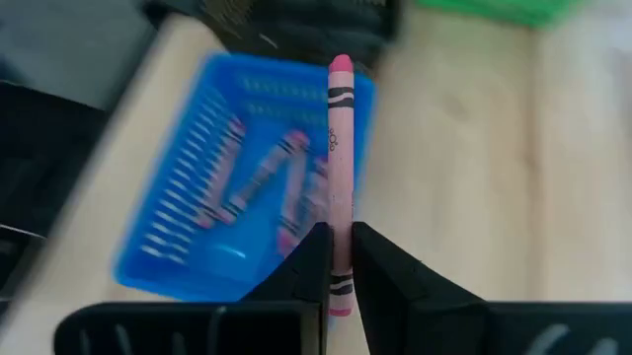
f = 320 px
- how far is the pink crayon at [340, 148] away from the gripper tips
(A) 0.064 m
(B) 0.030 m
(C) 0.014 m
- (B)
